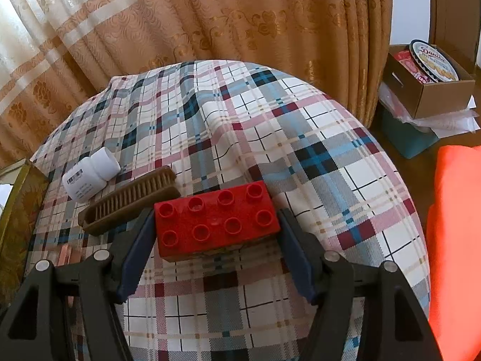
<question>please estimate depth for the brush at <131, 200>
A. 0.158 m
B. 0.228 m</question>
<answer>A</answer>
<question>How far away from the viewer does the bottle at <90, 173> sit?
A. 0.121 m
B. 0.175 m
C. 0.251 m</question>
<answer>B</answer>
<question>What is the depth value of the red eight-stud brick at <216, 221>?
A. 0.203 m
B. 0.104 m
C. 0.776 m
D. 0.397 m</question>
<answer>B</answer>
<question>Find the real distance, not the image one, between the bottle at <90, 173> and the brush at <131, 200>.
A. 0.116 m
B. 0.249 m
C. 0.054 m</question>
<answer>C</answer>
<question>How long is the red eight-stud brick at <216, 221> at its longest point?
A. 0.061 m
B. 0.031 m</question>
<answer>A</answer>
